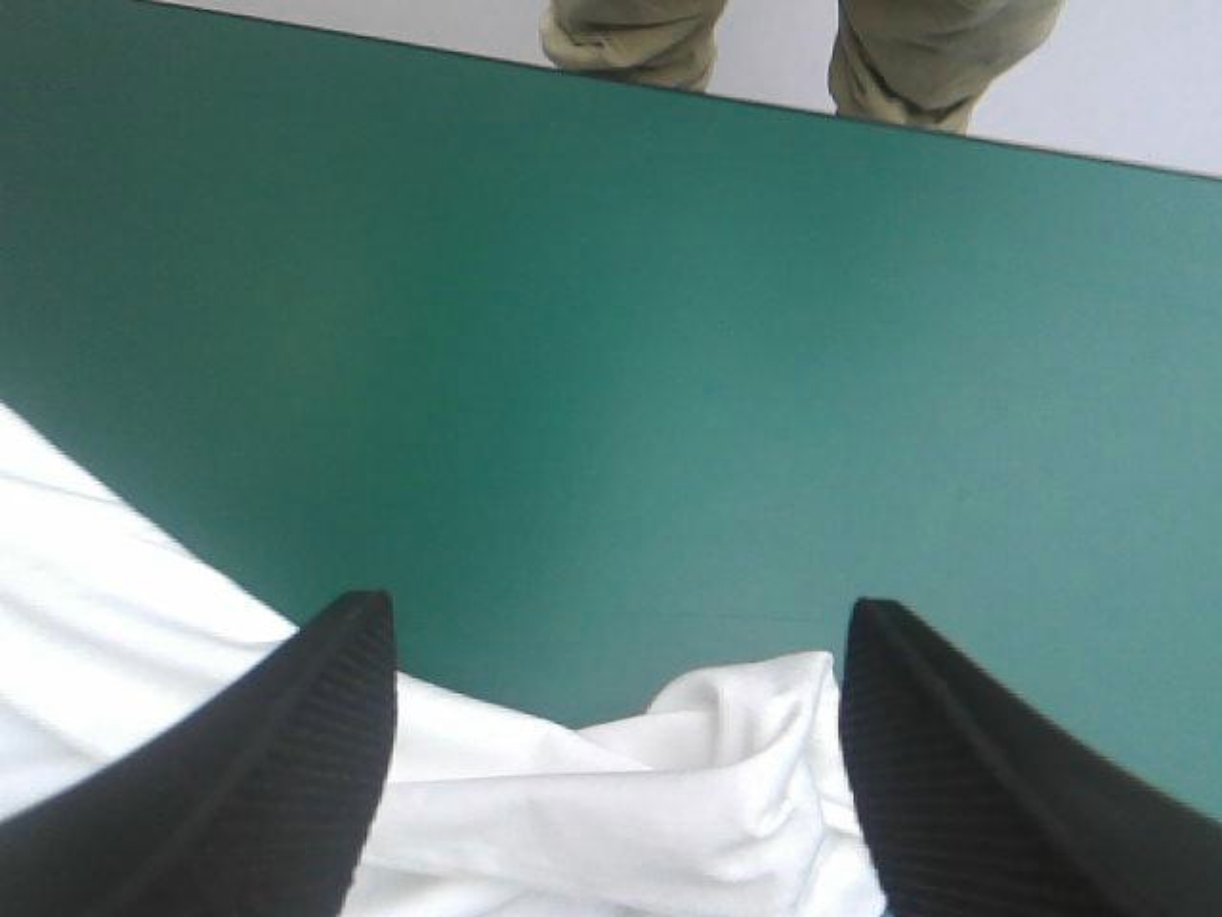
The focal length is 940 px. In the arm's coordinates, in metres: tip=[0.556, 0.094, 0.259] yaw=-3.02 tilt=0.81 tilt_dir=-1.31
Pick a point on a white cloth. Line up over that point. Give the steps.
White cloth: at (701, 807)
Spot straight below the gripper: (689, 773)
Error right in the image ≈ 0.004 m
Error up in the image ≈ -0.010 m
Image right, in the arm's axes = (cos(yaw), sin(yaw)) = (cos(-3.02), sin(-3.02)) = (-0.993, -0.121)
Image up, in the arm's axes = (-sin(yaw), cos(yaw)) = (0.121, -0.993)
Move = error right × image right + error up × image up = 0.004 × (-0.993, -0.121) + (-0.010) × (0.121, -0.993) = (-0.005, 0.009) m
Goal = tip + move = (0.556, 0.094) + (-0.005, 0.009) = (0.551, 0.103) m
Distance to move = √((-0.005)² + 0.009²) = 0.010 m
Lined up to begin with (within 0.02 m)? 0.010 < 0.02, so yes
